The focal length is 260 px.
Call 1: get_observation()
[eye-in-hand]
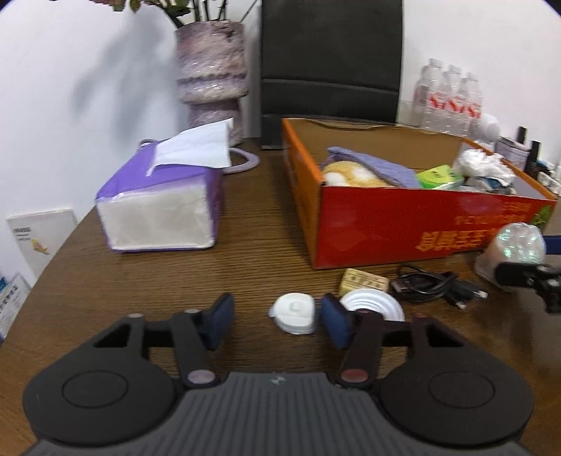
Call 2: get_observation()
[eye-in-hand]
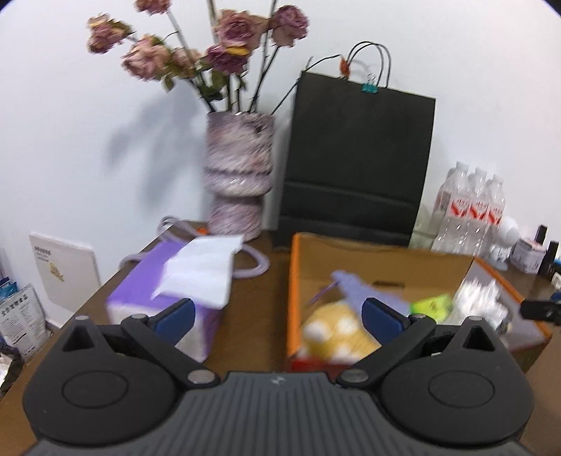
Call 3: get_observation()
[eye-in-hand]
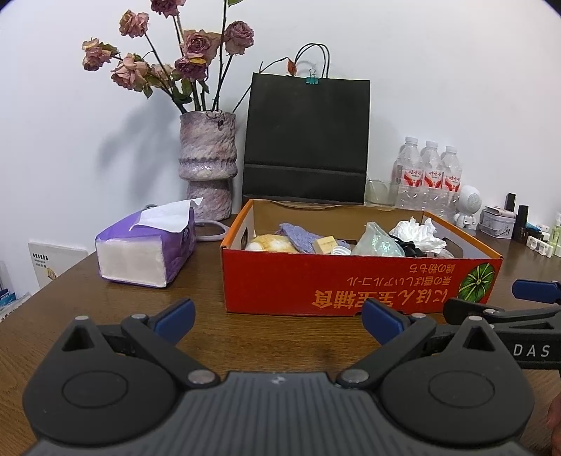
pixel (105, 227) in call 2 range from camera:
656 mm
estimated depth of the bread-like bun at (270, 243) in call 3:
291 mm
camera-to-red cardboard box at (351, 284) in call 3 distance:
242 mm
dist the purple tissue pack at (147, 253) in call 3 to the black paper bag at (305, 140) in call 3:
381 mm
